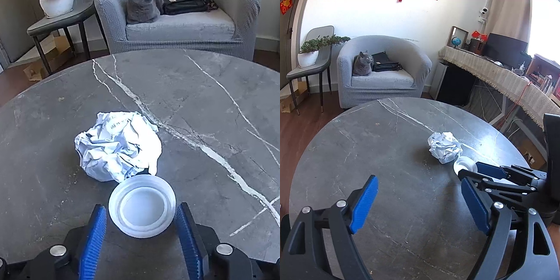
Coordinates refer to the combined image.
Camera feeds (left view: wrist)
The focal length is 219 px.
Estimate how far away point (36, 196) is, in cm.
15.6
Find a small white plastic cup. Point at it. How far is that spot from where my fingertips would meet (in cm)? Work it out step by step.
Where the fingertips would meet: at (142, 211), depth ≈ 12.9 cm
Small white plastic cup: at (141, 207), depth ≈ 12.8 cm
Ahead = object depth - fingertip depth = 12.8 - 12.9 = -0.1 cm
Right of the fingertips ≈ 0.0 cm
Down from the fingertips ≈ -0.3 cm
Distance = √(ahead² + right² + down²) = √((-0.1)² + 0.0² + (-0.3)²) = 0.3 cm
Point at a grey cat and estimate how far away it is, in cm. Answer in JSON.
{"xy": [143, 4], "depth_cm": 75.3}
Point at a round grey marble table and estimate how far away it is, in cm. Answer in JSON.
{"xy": [266, 111], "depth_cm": 17.5}
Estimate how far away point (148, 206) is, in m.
0.128
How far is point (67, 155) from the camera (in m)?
0.178
